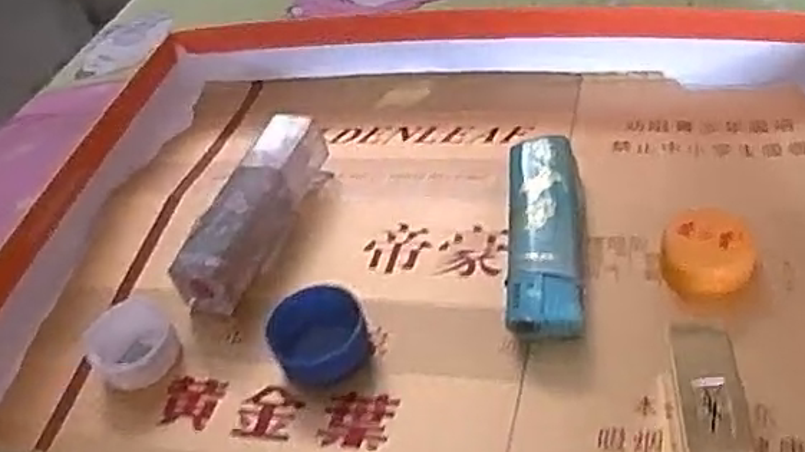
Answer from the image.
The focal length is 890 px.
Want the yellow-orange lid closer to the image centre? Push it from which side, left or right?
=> right
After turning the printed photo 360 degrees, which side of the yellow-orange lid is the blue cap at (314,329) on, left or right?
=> left
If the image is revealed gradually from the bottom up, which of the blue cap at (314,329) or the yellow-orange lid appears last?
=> the yellow-orange lid
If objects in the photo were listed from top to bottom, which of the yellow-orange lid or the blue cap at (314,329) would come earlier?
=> the yellow-orange lid
